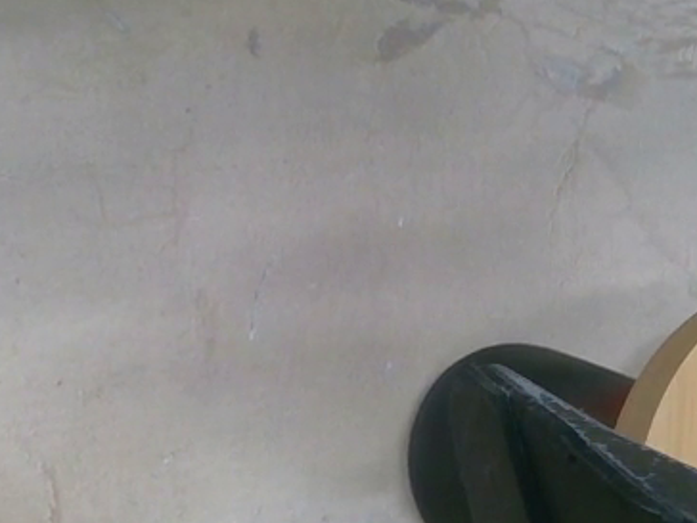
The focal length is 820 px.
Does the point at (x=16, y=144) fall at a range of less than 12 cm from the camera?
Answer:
no
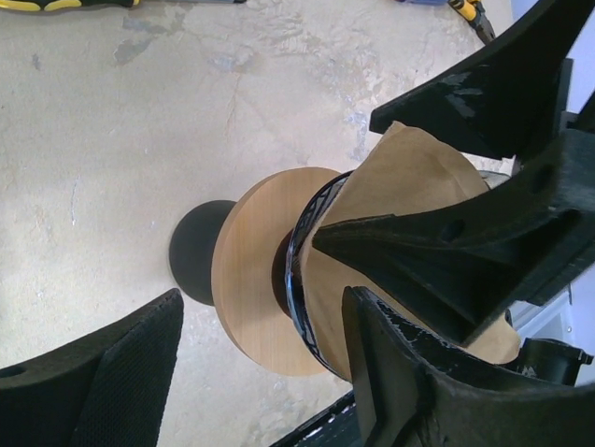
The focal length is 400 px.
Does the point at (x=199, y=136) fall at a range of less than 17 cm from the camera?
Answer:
no
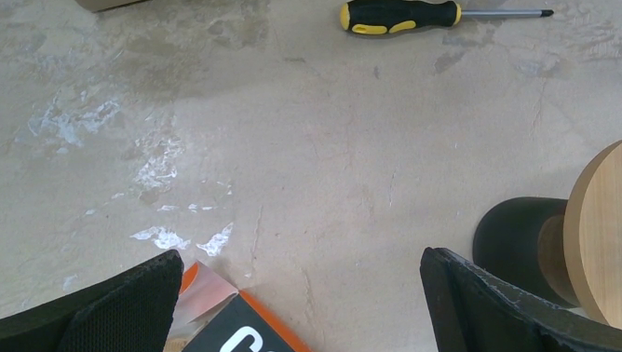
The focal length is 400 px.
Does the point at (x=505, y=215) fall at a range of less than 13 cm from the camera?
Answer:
no
